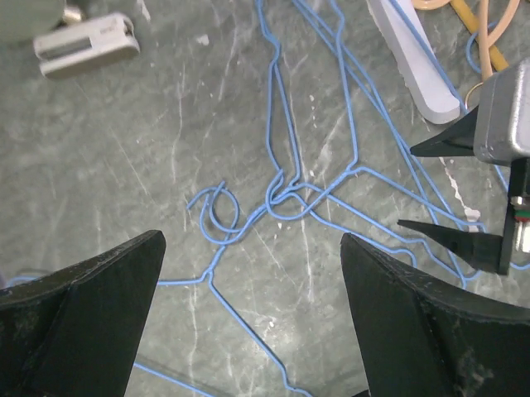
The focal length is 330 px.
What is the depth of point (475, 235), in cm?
19.3
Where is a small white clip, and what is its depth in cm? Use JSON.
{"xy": [85, 45], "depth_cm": 33.6}
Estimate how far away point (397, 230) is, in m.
0.36
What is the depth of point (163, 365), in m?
0.37
